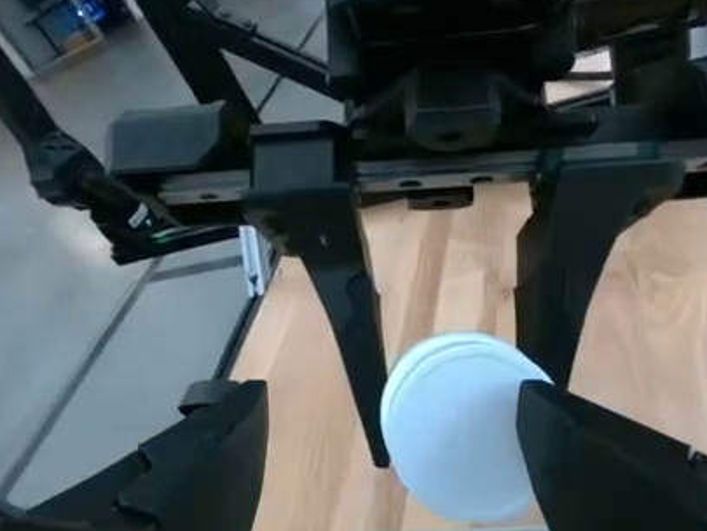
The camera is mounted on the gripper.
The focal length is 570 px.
(1) lateral delta fingertips to the white cap at pixel (451, 390)
Solution: 1.3 cm right
(2) What forward advance puts the fingertips level with the white cap at pixel (451, 390)?
Solution: 0.6 cm
